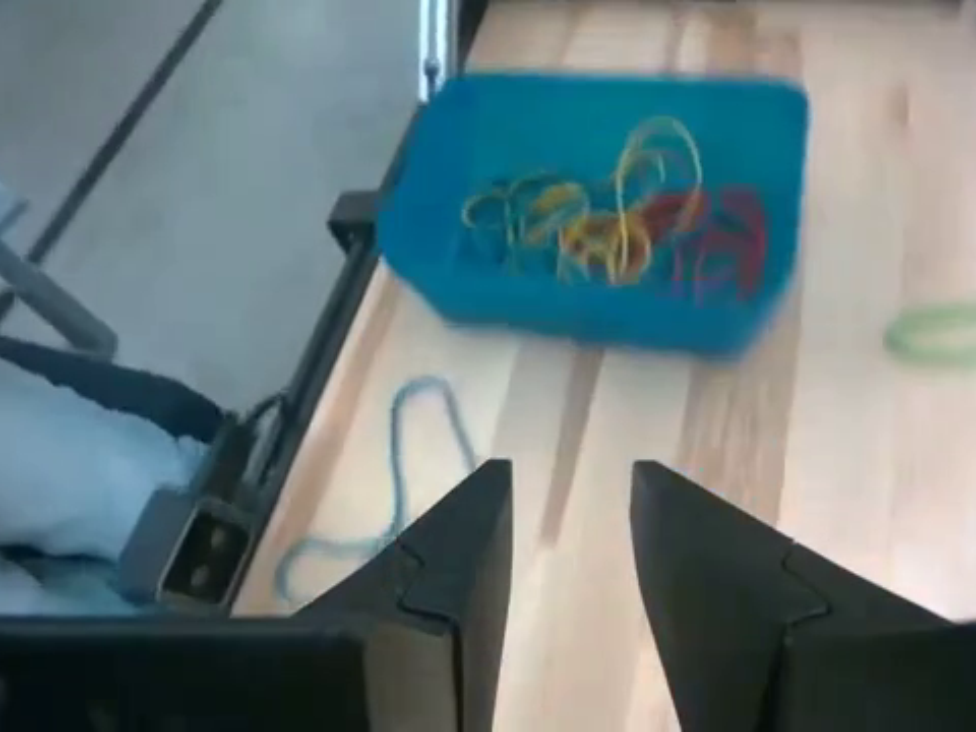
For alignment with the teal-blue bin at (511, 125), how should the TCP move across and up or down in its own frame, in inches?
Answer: 0.5 inches to the left, 2.1 inches up
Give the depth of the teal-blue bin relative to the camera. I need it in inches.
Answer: about 14.4 inches
